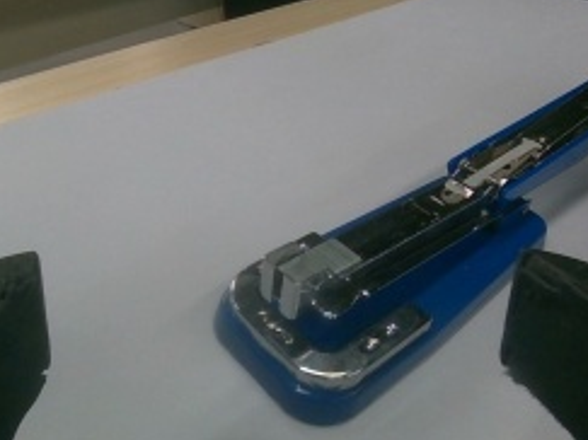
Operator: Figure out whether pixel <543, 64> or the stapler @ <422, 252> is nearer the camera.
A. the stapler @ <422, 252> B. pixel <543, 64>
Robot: A
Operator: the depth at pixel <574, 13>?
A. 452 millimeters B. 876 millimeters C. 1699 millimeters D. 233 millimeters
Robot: A
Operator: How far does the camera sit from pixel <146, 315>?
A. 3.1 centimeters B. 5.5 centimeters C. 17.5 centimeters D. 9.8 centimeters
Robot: C
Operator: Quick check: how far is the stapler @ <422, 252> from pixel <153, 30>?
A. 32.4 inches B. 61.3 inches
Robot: B
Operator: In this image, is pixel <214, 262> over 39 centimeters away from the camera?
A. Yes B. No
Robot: B
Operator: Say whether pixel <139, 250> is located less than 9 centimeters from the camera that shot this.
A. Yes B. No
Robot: B
